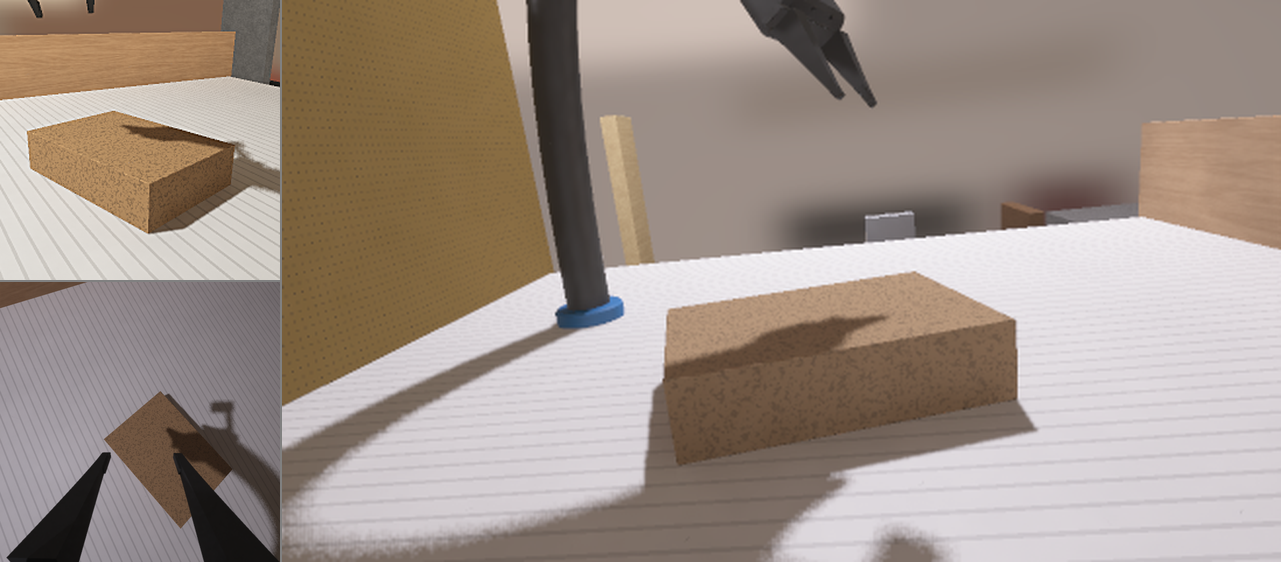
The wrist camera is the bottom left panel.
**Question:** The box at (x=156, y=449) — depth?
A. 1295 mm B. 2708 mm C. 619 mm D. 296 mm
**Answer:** D.

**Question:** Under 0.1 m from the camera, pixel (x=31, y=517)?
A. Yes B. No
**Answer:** B.

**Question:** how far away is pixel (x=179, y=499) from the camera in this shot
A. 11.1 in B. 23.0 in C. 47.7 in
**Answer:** A.

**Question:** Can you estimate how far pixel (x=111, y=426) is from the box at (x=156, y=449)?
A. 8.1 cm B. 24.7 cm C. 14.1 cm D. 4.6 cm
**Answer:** C.

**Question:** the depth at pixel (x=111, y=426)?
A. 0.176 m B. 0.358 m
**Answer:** B.

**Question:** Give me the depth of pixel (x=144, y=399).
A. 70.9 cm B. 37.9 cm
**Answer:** B.

